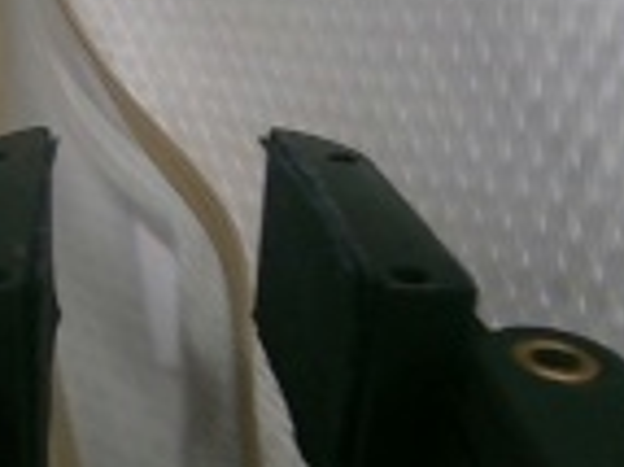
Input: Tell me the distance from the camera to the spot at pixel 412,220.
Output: I'd estimate 8.8 centimetres.
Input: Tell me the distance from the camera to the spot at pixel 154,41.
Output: I'd estimate 16.1 centimetres.
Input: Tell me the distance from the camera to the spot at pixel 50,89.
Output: I'd estimate 15.7 centimetres.
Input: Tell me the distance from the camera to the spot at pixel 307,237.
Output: I'd estimate 8.9 centimetres.
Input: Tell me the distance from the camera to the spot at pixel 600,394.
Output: I'd estimate 7.3 centimetres.
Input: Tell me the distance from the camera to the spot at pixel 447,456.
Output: I'd estimate 8.2 centimetres.
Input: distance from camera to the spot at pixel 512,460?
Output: Roughly 6.9 centimetres from the viewpoint.
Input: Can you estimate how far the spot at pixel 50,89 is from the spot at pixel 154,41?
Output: Looks like 2.0 centimetres.
